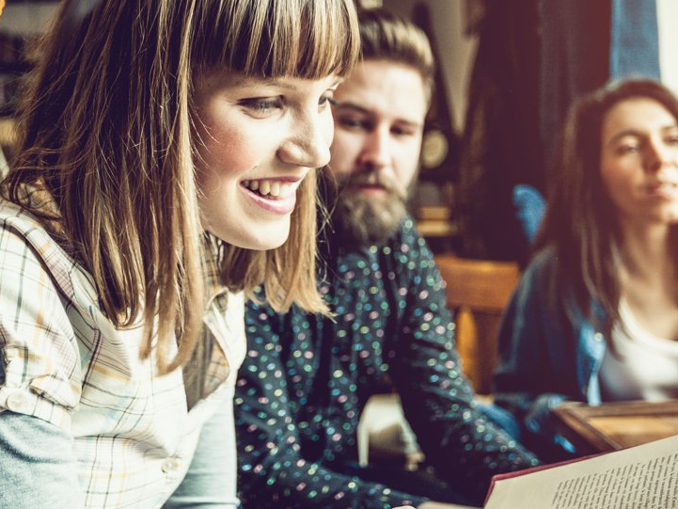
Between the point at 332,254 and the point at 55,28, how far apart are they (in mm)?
509

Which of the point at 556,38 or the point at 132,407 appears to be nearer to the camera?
the point at 132,407

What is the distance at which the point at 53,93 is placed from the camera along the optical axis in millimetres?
615

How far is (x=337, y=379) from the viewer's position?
1053 mm

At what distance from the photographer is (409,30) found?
1.13m

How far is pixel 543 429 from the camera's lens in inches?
48.2

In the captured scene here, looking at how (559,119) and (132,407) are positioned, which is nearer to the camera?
(132,407)

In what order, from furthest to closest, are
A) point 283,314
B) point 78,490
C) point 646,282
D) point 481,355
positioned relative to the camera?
point 481,355, point 646,282, point 283,314, point 78,490

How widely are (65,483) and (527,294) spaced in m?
0.95

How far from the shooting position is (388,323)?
1105 mm

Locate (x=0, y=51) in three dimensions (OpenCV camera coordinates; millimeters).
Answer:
(-1069, -641, 2504)

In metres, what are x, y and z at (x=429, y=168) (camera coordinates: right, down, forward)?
(0.19, -0.18, 1.69)

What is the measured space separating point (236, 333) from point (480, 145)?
88 cm

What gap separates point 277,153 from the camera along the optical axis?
63 centimetres

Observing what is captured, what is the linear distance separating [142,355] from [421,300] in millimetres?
585

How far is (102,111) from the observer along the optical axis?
59 cm

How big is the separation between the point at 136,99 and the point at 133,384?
0.69ft

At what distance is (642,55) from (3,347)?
1.07 meters

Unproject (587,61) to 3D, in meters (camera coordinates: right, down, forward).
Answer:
(0.39, -0.30, 1.28)

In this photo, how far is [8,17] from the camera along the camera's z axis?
2.03m

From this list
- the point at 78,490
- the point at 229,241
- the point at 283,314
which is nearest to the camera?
the point at 78,490

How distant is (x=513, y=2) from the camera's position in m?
1.46

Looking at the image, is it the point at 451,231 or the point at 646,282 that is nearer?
the point at 646,282
